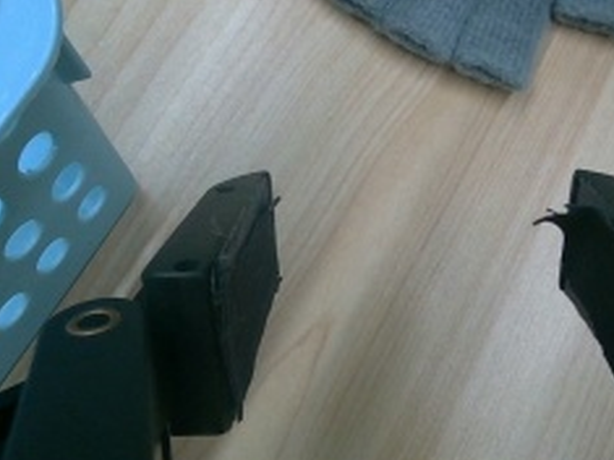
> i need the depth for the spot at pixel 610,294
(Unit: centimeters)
8.6 cm.
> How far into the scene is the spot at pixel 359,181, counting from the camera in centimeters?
16.7 cm.
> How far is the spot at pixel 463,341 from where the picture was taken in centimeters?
15.4 cm.
